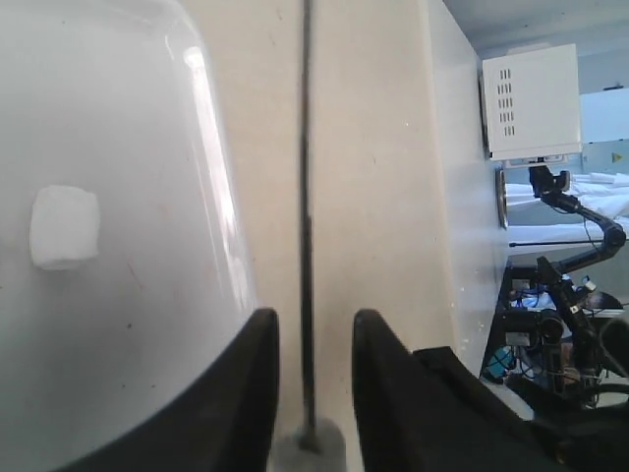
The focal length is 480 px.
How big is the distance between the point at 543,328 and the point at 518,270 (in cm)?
48.5

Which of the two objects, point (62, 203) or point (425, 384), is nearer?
point (425, 384)

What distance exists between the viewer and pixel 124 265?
187 mm

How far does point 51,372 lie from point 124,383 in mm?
31

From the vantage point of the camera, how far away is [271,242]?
0.296 meters

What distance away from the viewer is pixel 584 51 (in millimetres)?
1660

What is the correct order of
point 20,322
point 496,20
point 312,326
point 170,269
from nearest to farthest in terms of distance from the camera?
point 20,322, point 170,269, point 312,326, point 496,20

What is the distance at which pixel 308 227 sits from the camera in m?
0.343

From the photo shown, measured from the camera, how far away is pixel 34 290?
15.5 cm

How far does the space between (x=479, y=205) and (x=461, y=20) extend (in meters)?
0.538

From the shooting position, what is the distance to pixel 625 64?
122.01 inches

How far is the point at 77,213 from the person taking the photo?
0.561 ft

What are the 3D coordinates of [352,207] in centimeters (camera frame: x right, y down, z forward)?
(3.5, -0.6, 42.6)

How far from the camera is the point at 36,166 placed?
16.0 centimetres

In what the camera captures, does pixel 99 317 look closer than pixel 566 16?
Yes

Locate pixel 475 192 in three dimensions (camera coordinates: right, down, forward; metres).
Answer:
(0.400, -0.054, 1.197)

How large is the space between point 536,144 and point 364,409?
144.3 cm

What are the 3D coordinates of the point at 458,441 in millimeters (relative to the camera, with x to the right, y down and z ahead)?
(20, 30, 66)

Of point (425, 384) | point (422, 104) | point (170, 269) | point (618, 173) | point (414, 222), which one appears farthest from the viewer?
point (618, 173)

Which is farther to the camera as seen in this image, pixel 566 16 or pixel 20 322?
pixel 566 16

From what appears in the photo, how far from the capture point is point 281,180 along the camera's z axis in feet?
1.032

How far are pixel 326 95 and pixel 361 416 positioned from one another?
32.1cm

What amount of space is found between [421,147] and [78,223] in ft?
1.881
